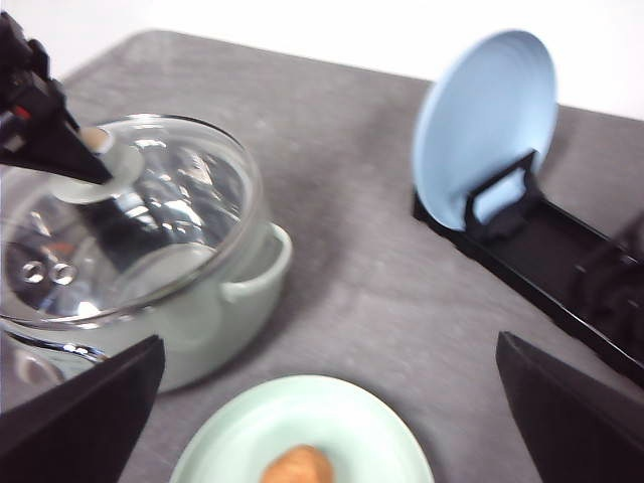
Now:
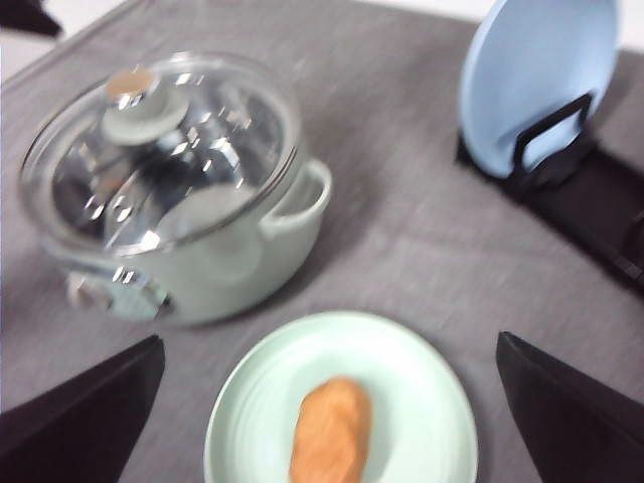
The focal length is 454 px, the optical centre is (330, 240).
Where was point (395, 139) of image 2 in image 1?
[355, 194]
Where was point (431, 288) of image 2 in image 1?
[391, 344]
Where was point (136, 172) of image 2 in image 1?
[90, 233]
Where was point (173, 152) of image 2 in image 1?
[130, 212]
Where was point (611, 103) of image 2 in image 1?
[554, 158]
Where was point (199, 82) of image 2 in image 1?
[159, 146]
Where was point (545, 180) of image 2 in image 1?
[496, 234]
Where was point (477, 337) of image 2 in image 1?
[437, 394]
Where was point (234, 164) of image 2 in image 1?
[196, 223]
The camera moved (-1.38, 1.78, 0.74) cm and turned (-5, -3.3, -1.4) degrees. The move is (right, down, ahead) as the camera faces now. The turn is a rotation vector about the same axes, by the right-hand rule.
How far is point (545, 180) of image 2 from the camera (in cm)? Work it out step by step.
Same point in image 1: (496, 234)
Lens distortion: small
Without the rotation = (496, 234) rotated by (5, 3.3, 1.4) degrees = (528, 198)
Disparity in y = 198 - 180 = 18 px
Pixels from centre = 198 - 240 = -42 px
Depth = (focal length * move down - pixels from centre * move ahead) / disparity = (454 * 1.78 - (-42) * 0.74) / 18 = (808.12 - (-31.08)) / 18 = 839.2 / 18 = 46.6 cm
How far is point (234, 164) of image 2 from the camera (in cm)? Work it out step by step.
Same point in image 1: (196, 223)
Lens distortion: small
Without the rotation = (196, 223) rotated by (5, 3.3, 1.4) degrees = (224, 181)
Disparity in y = 181 - 164 = 17 px
Pixels from centre = 181 - 240 = -59 px
Depth = (focal length * move down - pixels from centre * move ahead) / disparity = (454 * 1.78 - (-59) * 0.74) / 17 = (808.12 - (-43.66)) / 17 = 851.78 / 17 = 50.1 cm
